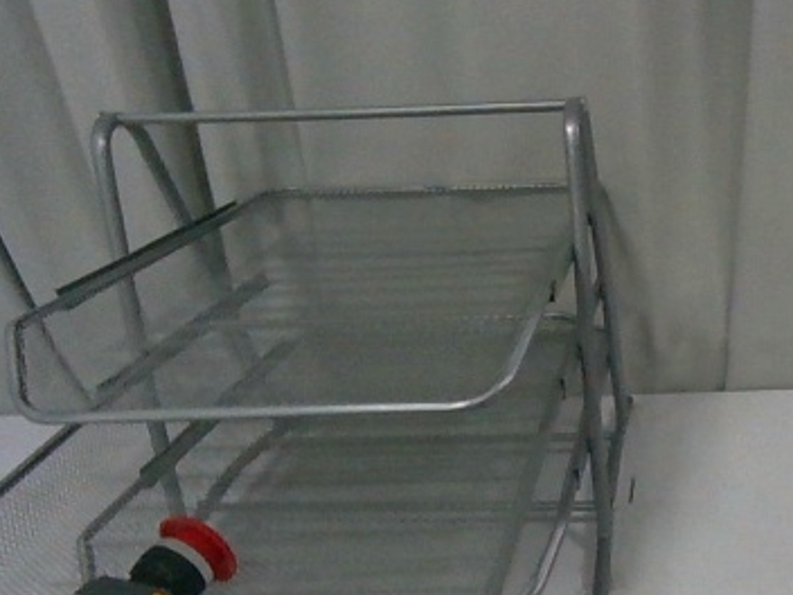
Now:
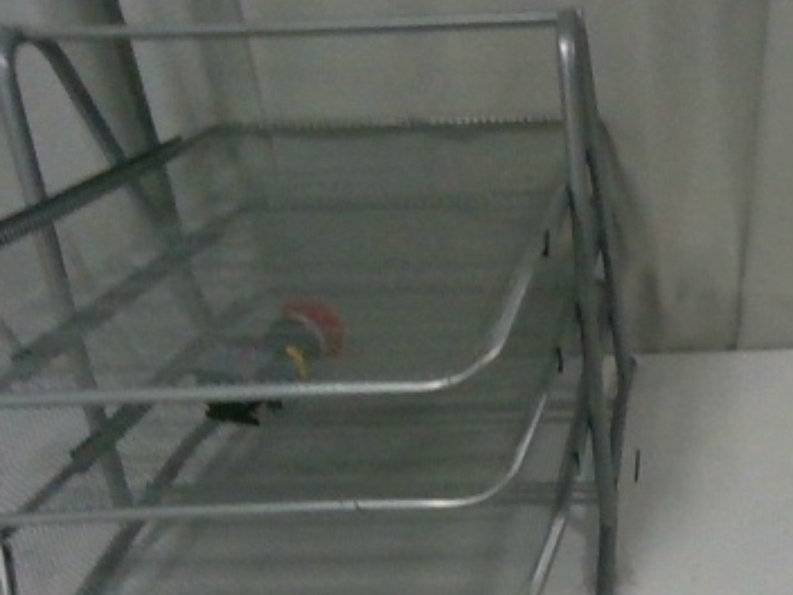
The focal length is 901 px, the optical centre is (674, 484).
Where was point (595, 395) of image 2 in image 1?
[595, 426]
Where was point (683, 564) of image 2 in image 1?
[670, 572]
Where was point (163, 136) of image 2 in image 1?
[219, 199]
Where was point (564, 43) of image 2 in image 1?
[570, 126]
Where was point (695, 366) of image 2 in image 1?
[685, 404]
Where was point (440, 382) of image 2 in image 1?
[460, 403]
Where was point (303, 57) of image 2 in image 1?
[343, 133]
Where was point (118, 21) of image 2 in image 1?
[186, 103]
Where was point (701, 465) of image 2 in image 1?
[688, 489]
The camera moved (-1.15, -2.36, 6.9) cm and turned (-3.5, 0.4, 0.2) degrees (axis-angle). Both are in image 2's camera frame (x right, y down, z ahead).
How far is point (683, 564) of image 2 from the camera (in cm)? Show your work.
In image 1: (670, 572)
Lens distortion: small
Without the rotation = (670, 572) rotated by (3.5, -0.4, -0.2) degrees = (664, 517)
Shift in y = 517 - 564 = -47 px
Pixels from centre = 517 - 484 = 33 px
Depth = (focal length * move down - pixels from centre * move ahead) / shift = (901 * (-2.36) - 33 * 6.9) / (-47) = (-2126.36 - 227.7) / (-47) = -2354.06 / (-47) = 50.1 cm
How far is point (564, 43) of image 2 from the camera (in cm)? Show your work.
In image 1: (570, 126)
Lens distortion: small
Without the rotation = (570, 126) rotated by (3.5, -0.4, -0.2) degrees = (559, 61)
Shift in y = 61 - 43 = 18 px
Pixels from centre = 61 - 484 = -423 px
Depth = (focal length * move down - pixels from centre * move ahead) / shift = (901 * (-2.36) - (-423) * 6.9) / 18 = (-2126.36 - (-2918.7)) / 18 = 792.34 / 18 = 44.0 cm
